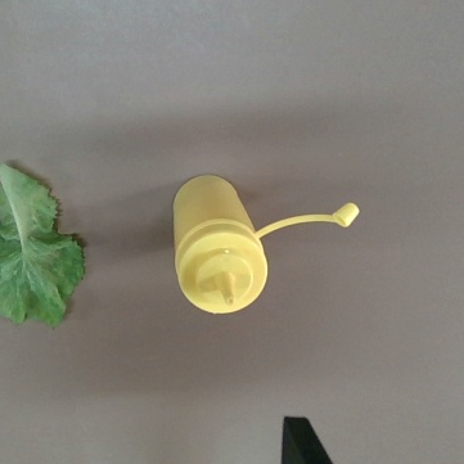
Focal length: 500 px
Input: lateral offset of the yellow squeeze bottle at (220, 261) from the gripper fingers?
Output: 43 mm to the right
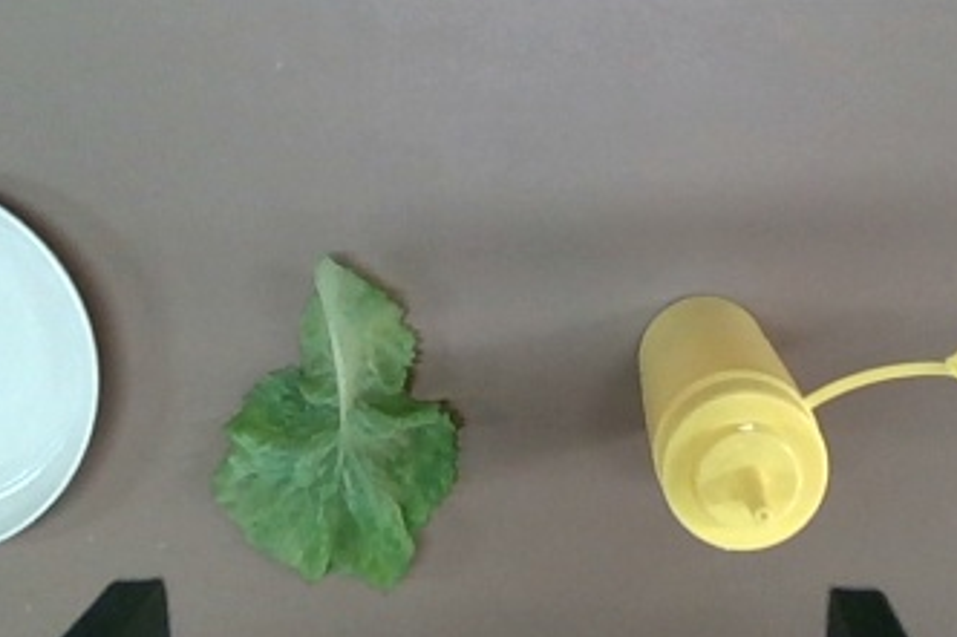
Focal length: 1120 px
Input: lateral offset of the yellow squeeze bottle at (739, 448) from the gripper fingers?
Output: 69 mm to the right
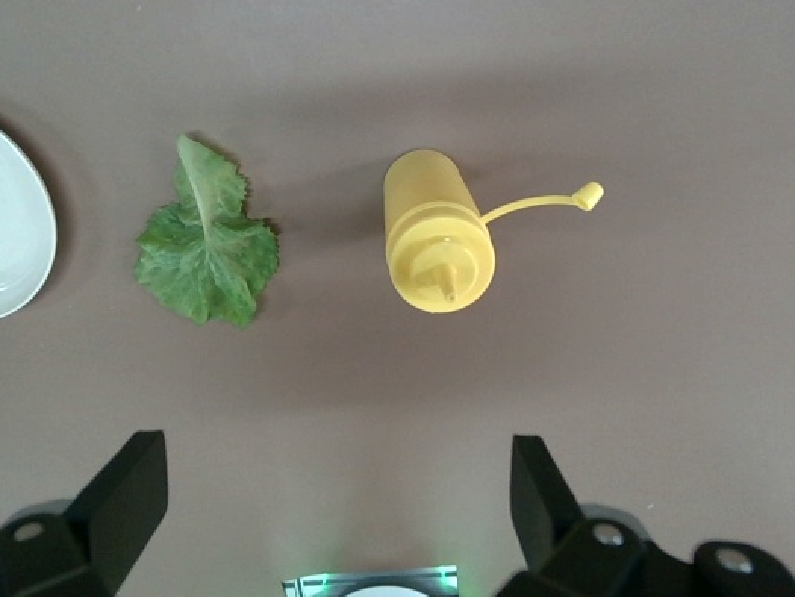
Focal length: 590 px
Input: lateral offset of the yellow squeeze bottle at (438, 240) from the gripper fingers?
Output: 43 mm to the right
